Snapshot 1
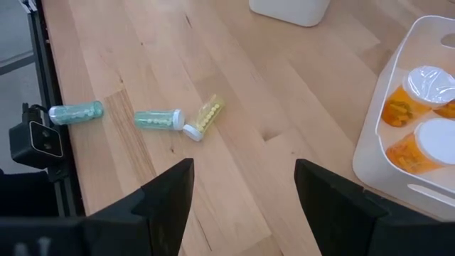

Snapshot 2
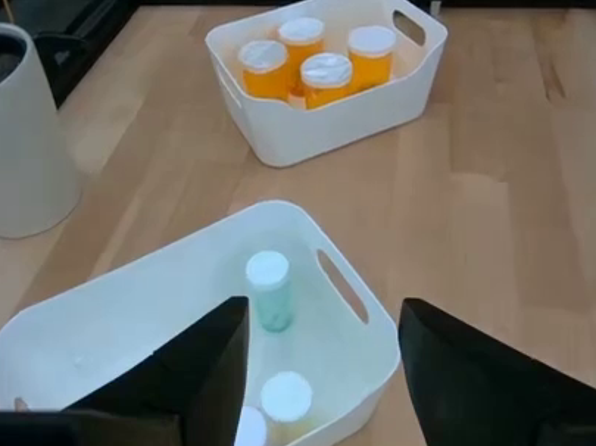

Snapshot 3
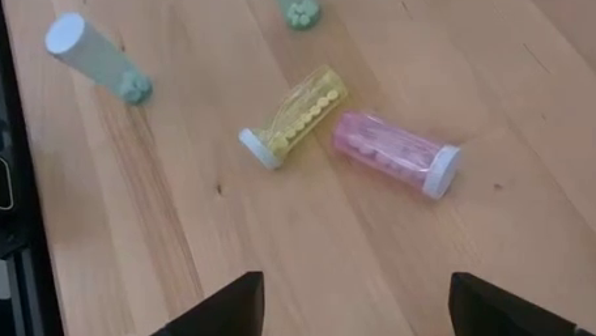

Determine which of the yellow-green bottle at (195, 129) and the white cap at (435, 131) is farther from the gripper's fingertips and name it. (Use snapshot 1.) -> The white cap.
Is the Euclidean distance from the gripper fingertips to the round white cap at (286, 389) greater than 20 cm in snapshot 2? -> No.
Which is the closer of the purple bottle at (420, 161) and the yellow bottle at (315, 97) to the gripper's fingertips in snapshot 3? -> The purple bottle.
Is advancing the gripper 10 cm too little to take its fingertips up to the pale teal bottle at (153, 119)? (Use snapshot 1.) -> Yes.
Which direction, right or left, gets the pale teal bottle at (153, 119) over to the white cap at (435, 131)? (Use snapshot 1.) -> Right.
